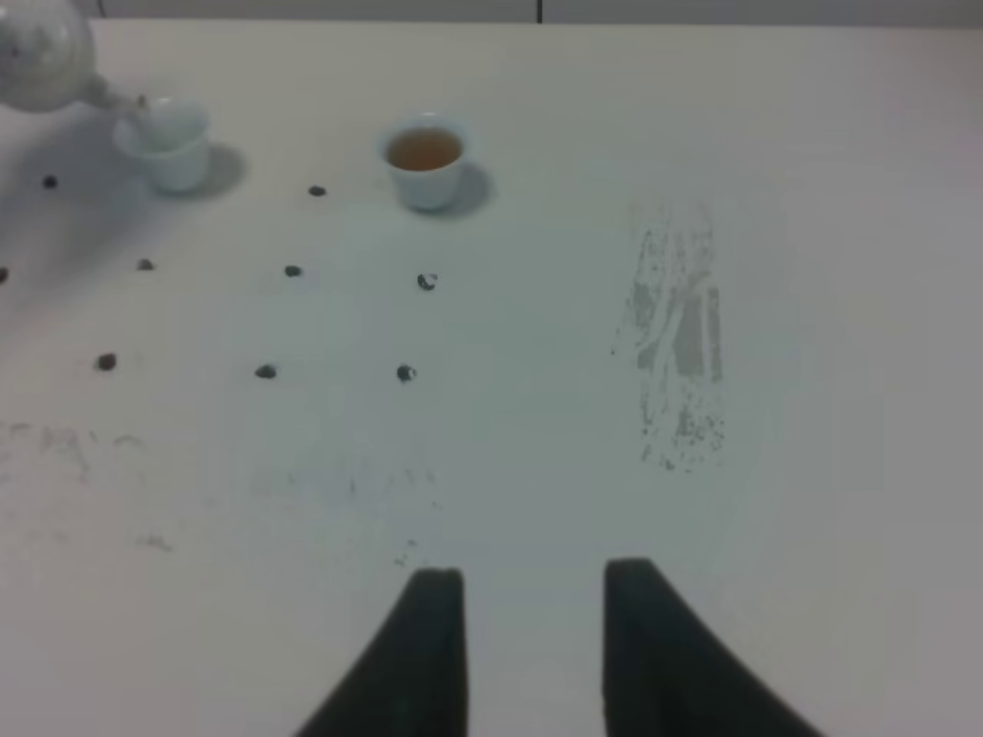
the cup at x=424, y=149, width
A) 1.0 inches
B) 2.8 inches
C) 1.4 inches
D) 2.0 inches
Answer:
D)
